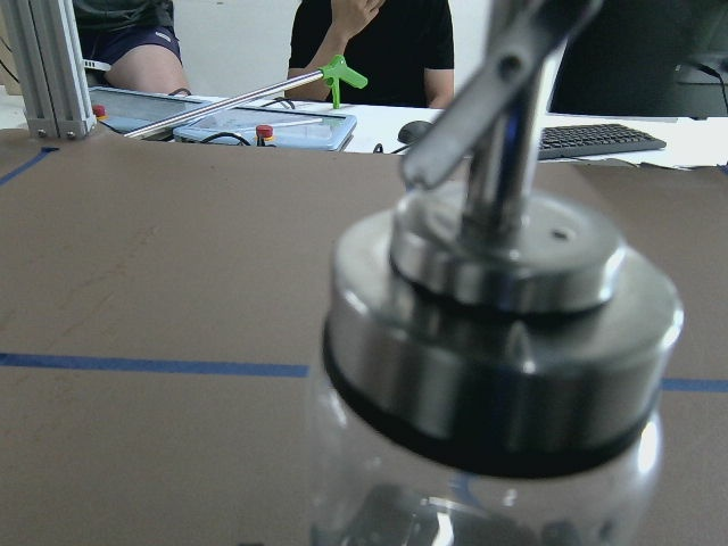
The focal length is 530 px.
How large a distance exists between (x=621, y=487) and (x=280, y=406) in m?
0.170

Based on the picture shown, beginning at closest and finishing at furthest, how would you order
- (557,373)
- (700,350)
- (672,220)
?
(557,373)
(700,350)
(672,220)

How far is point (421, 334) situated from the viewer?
0.065 m

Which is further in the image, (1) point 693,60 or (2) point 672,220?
(1) point 693,60

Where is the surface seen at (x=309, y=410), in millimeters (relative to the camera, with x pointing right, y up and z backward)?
(-29, -73, -275)

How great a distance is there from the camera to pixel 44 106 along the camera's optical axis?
1.924ft

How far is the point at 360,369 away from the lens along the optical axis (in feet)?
0.236

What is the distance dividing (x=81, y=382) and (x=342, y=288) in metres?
0.262

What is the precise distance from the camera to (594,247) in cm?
7.1

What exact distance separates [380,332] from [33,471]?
0.779ft

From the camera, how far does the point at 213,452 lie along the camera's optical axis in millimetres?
248

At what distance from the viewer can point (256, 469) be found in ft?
0.792

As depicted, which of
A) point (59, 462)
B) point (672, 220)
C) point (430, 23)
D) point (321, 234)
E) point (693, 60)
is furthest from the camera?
point (430, 23)

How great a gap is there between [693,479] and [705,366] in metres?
0.102

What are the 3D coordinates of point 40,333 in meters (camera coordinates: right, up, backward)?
(-0.195, -0.038, -0.315)

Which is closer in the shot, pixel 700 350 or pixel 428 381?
pixel 428 381

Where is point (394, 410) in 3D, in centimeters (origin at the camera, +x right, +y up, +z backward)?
(0.4, -1.8, -6.9)

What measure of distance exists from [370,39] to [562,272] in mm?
1548

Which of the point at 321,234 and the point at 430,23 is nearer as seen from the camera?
the point at 321,234

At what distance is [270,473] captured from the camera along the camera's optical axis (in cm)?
24.0

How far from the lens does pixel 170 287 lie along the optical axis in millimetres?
366

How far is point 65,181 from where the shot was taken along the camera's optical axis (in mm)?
513

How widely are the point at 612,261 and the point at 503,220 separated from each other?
15mm
